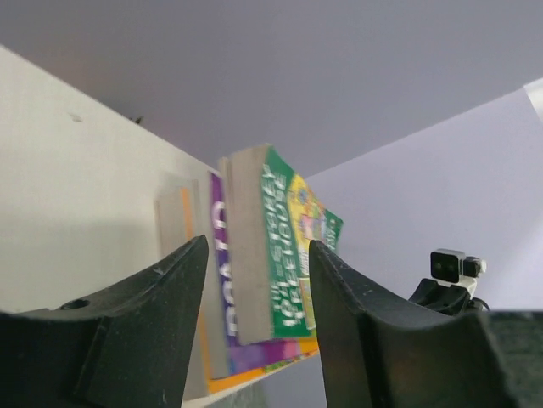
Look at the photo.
please estimate depth for point (83, 24)
(in millimeters)
Answer:
Estimated at 375 millimetres.
For my depth test, please say which of point (54, 24) and point (490, 302) is the farther object.
Answer:
Point (490, 302) lies farther out.
How far away from the viewer does point (250, 214) sit in millimeters?
Answer:
Estimated at 204 millimetres.
Checking: how far is point (287, 57) from my camera right now in millimeters?
Answer:
Close to 515 millimetres.
How far from point (277, 386) is point (83, 24) in millimeters?
Answer:
It comes to 935 millimetres.
So how far away from us is point (277, 386) in this picture in millimeters?
Answer:
It's 931 millimetres away.
Estimate how far from the lens point (94, 193) is. (in millimeters)
Answer:
Approximately 187 millimetres.
